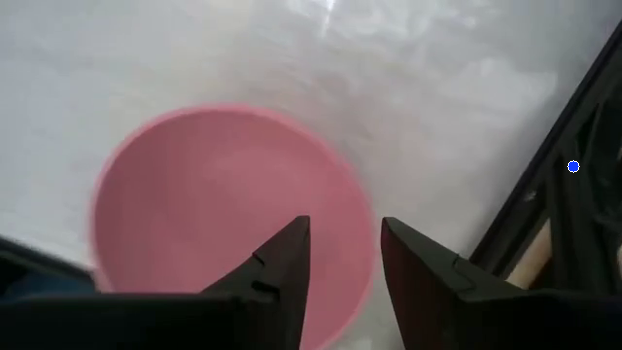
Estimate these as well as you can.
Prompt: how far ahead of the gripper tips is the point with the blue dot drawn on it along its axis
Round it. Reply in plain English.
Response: Around 4 in forward.

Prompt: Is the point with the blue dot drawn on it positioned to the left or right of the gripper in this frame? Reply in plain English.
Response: Pretty sure it's right.

